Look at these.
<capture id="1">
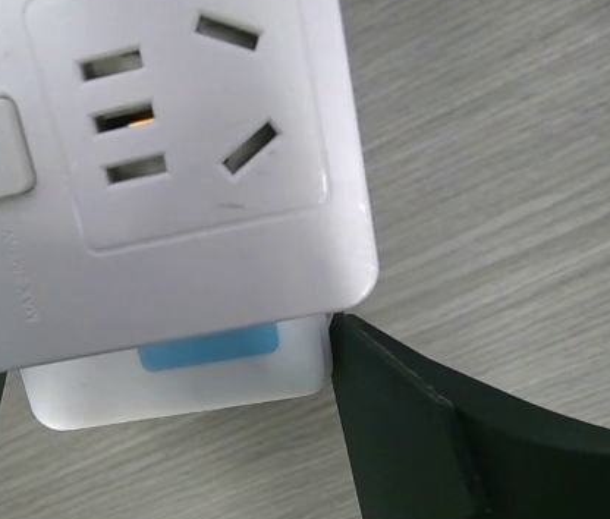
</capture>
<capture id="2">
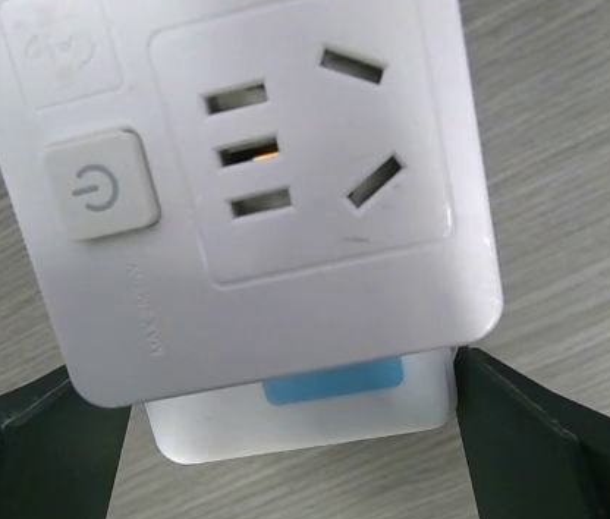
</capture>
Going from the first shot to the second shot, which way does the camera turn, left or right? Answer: left
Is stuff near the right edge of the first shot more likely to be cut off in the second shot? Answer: yes
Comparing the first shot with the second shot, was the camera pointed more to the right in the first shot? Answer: yes
